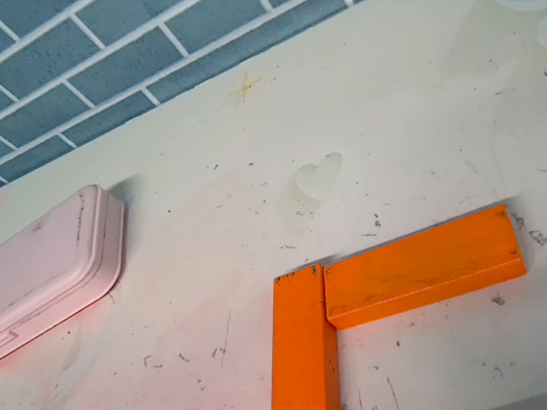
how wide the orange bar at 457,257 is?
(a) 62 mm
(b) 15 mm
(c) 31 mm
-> c
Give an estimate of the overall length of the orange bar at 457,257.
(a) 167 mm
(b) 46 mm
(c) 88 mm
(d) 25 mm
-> c
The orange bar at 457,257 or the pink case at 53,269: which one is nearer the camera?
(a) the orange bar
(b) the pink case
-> a
